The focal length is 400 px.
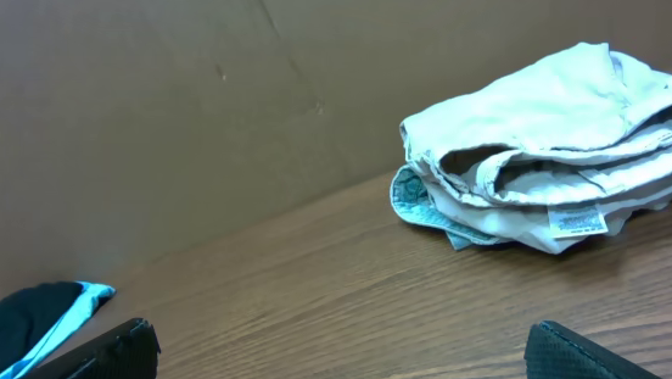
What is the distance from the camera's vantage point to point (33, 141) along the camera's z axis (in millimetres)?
641

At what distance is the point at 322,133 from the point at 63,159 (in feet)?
1.414

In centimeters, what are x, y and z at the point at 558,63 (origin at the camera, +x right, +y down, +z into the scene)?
(25.6, -14.5, 45.1)

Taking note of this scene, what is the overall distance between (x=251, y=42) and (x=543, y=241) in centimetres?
44.9

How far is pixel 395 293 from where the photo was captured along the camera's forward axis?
0.386 metres

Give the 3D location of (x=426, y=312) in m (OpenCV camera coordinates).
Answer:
(0.080, 0.109, 0.346)

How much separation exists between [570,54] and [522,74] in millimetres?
54

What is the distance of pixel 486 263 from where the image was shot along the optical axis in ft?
1.195

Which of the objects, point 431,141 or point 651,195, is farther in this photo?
point 431,141

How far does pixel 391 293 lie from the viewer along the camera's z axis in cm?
38.8

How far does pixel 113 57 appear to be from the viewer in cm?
57.0

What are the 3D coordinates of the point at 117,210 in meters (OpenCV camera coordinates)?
(-0.388, 0.037, 0.702)

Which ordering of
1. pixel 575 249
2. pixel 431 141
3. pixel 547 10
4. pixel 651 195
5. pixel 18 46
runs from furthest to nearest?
pixel 18 46
pixel 547 10
pixel 431 141
pixel 575 249
pixel 651 195

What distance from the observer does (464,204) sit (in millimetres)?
342

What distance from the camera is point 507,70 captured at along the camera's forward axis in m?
0.561

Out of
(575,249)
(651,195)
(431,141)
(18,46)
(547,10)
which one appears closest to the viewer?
(651,195)

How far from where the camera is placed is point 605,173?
0.296m

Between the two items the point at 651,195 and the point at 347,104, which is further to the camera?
the point at 347,104

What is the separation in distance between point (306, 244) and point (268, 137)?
18.6 centimetres

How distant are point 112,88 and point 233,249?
30.4 cm

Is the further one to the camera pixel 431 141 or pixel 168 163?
pixel 168 163

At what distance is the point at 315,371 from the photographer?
342 millimetres

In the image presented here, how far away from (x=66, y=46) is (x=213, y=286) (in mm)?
400
